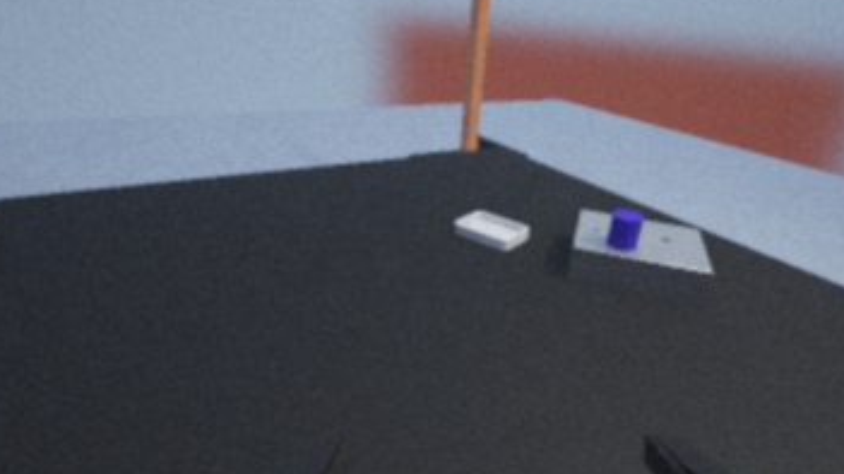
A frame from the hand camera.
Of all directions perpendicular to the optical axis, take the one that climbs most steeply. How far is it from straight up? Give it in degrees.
24

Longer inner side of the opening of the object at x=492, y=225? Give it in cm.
6.4

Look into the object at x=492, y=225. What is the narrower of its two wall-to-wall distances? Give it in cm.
4.5

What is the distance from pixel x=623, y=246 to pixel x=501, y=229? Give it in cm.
15.2

